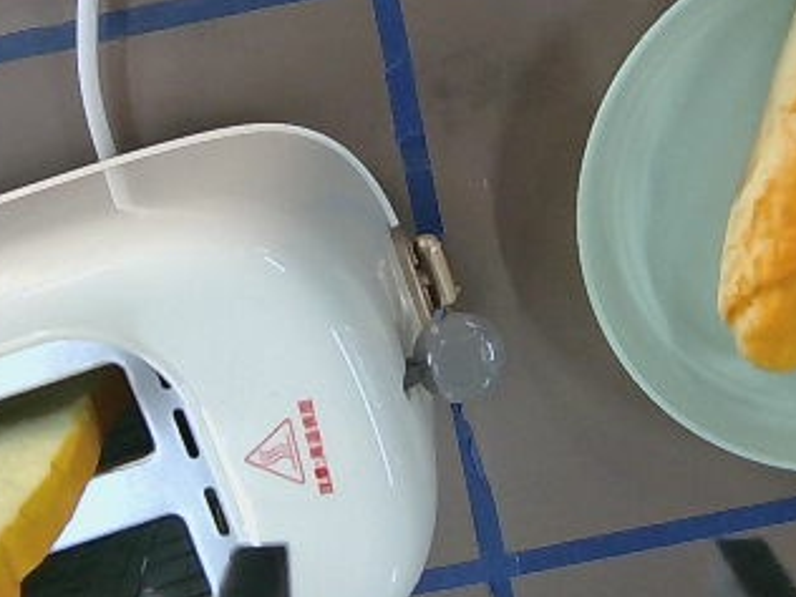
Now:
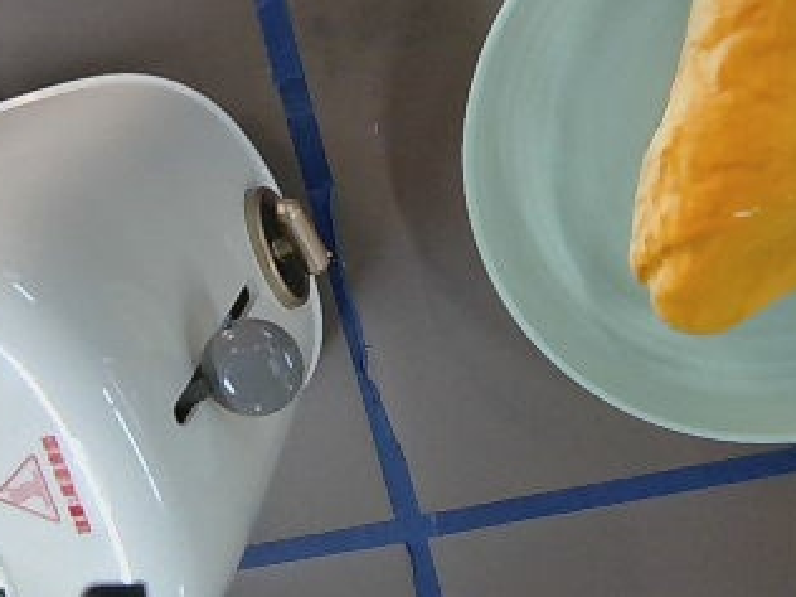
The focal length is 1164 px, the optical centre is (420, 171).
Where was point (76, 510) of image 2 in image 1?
[322, 471]
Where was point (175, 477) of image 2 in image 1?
[401, 446]
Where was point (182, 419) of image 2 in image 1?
[407, 395]
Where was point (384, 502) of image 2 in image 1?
[471, 542]
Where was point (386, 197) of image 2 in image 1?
[491, 248]
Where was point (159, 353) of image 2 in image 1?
[383, 338]
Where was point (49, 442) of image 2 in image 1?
[304, 405]
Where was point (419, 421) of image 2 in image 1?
[508, 463]
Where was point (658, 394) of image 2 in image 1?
[737, 430]
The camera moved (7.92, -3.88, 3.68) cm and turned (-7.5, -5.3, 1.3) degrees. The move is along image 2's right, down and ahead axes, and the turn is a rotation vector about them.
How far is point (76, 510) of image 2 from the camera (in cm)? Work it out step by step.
Match in image 1: (322, 471)
Lens distortion: small
Corrected for the turn = (322, 471) rotated by (7.5, 5.3, -1.3) degrees = (436, 313)
Parallax in x = 436 − 76 = 360 px
Pixels from centre = 436 − 420 = 16 px
Depth = (focal length × move right − pixels from centre × move ahead) / parallax = (1164 × 7.92 − 16 × 3.68) / 360 = (9218.88 − 58.88) / 360 = 9160 / 360 = 25.4 cm
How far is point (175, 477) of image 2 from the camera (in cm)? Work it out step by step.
Match in image 1: (401, 446)
Lens distortion: small
Corrected for the turn = (401, 446) rotated by (7.5, 5.3, -1.3) degrees = (513, 289)
Parallax in x = 513 − 175 = 338 px
Pixels from centre = 513 − 420 = 93 px
Depth = (focal length × move right − pixels from centre × move ahead) / parallax = (1164 × 7.92 − 93 × 3.68) / 338 = (9218.88 − 342.24) / 338 = 8876.64 / 338 = 26.3 cm
